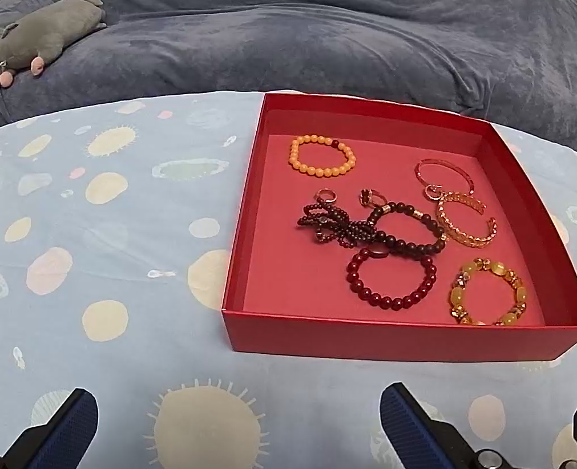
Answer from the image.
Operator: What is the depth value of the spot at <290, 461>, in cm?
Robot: ~15.7 centimeters
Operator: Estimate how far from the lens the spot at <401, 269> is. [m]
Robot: ~0.245 meters
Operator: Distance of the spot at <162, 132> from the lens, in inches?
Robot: ~14.6 inches
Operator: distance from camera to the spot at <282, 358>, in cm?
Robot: ~19.8 centimeters
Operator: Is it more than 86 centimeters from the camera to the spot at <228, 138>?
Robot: No
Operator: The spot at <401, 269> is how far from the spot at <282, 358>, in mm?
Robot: ~109 millimeters
